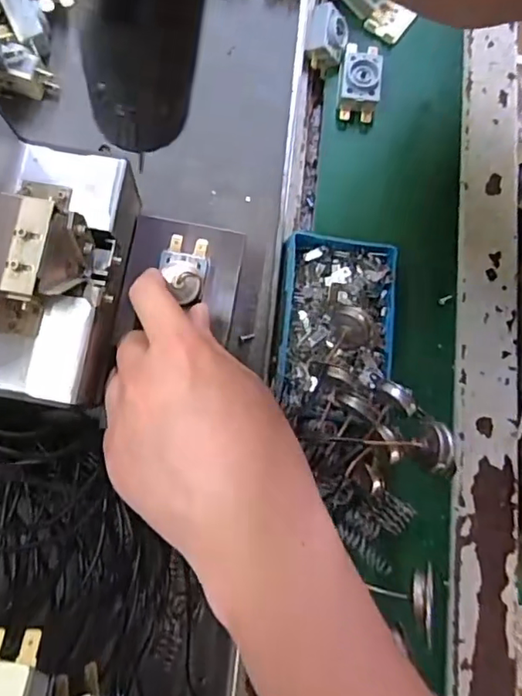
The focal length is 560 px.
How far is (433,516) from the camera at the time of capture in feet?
1.27

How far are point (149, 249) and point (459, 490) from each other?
0.24 metres

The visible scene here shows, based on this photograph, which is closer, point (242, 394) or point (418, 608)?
point (242, 394)

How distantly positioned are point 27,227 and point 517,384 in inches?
12.62

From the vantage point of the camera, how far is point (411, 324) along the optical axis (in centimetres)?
39.4

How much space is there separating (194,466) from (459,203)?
27.8 cm

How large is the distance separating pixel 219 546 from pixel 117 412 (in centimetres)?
7.3

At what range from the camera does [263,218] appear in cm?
35.6

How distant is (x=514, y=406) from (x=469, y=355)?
0.04 meters

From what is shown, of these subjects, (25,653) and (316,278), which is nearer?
(25,653)

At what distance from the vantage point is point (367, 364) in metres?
0.36

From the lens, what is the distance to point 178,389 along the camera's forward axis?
24.1 centimetres

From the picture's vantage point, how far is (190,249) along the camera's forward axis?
1.045 feet

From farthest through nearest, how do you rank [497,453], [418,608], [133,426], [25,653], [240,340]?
[497,453]
[240,340]
[418,608]
[133,426]
[25,653]

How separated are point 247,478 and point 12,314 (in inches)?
5.10

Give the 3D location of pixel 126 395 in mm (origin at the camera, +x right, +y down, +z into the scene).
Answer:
(-62, 20, 252)

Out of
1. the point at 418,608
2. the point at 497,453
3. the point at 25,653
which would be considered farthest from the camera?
the point at 497,453

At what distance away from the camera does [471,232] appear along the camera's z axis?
402 mm

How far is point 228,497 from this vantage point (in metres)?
0.23

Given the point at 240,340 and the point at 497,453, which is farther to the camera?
the point at 497,453

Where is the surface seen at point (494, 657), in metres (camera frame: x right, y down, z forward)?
(0.130, 0.173, 0.374)

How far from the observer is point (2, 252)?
22.8 centimetres

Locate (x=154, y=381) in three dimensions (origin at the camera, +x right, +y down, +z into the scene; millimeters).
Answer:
(-47, 14, 245)
